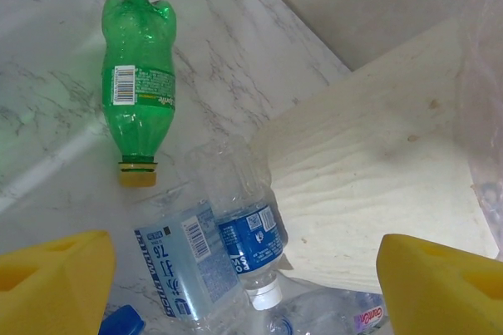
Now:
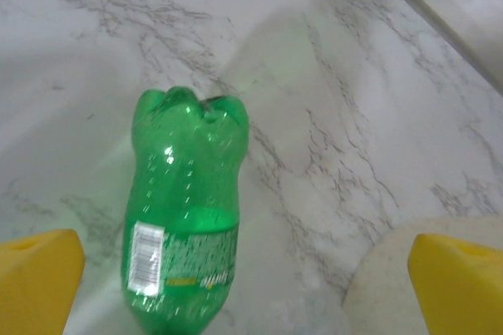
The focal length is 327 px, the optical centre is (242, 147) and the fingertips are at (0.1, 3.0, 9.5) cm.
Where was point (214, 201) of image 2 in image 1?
[161, 56]
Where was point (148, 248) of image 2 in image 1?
[125, 76]
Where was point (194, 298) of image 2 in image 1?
[155, 110]
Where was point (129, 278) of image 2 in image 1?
[113, 100]
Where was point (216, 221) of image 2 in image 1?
[164, 67]
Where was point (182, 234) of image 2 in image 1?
[146, 68]
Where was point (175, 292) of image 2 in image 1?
[144, 102]
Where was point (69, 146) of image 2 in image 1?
[50, 38]
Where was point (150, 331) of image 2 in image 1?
[124, 147]
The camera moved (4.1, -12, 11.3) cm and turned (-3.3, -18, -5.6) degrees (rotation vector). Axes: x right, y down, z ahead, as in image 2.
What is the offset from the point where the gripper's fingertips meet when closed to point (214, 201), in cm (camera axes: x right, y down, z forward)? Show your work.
In image 1: (161, 56)
Lens distortion: small
With the camera's turn undone = (161, 56) rotated by (3.3, 18, 5.6) degrees = (275, 35)
Disparity in y = 35 − 201 = -166 px
Pixels from centre = 35 − 147 = -112 px
Depth = (focal length × move down − pixels from centre × move ahead) ÷ disparity = (327 × (-12) − (-112) × 11.3) ÷ (-166) = (-3924 − (-1265.6)) ÷ (-166) = -2658.4 ÷ (-166) = 16.0 cm
Right of the camera = (x − centre x) × depth ÷ focal length = (214 − 242) × 16.0 ÷ 327 = -1.4 cm
Down from the camera = (y − centre y) × depth ÷ focal length = (201 − 147) × 16.0 ÷ 327 = 2.6 cm
Offset = (right, down, depth) − fingertips = (-1.4, 2.6, 16.0) − (0.1, 3.0, 9.5) = (-1.5, -0.4, 6.5) cm
Between the fingers? no
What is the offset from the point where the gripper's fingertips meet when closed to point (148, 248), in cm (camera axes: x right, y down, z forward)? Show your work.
In image 1: (125, 76)
Lens distortion: small
With the camera's turn undone = (125, 76) rotated by (3.3, 18, 5.6) degrees = (239, 55)
Disparity in y = 55 − 248 = -193 px
Pixels from centre = 55 − 147 = -92 px
Depth = (focal length × move down − pixels from centre × move ahead) ÷ disparity = (327 × (-12) − (-92) × 11.3) ÷ (-193) = (-3924 − (-1039.6)) ÷ (-193) = -2884.4 ÷ (-193) = 14.9 cm
Right of the camera = (x − centre x) × depth ÷ focal length = (148 − 242) × 14.9 ÷ 327 = -4.3 cm
Down from the camera = (y − centre y) × depth ÷ focal length = (248 − 147) × 14.9 ÷ 327 = 4.6 cm
Offset = (right, down, depth) − fingertips = (-4.3, 4.6, 14.9) − (0.1, 3.0, 9.5) = (-4.4, 1.6, 5.4) cm
Between the fingers? no
